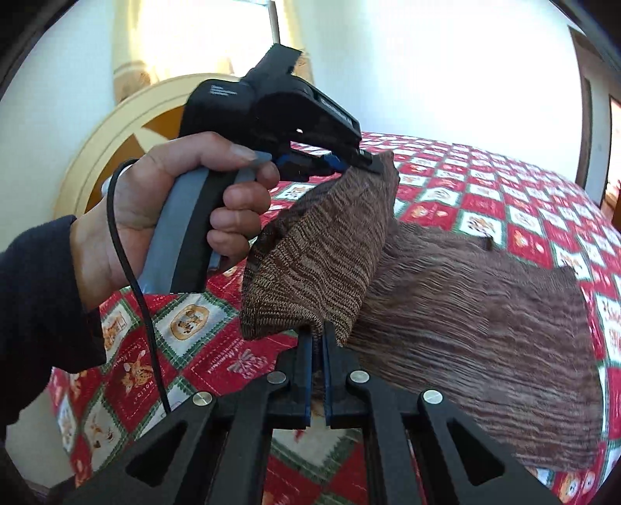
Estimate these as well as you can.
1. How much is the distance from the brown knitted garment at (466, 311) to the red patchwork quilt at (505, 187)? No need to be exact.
about 50cm
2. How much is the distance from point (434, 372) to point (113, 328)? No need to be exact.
about 33cm
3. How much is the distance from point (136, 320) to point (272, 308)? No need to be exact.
about 21cm
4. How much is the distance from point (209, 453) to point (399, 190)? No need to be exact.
about 47cm
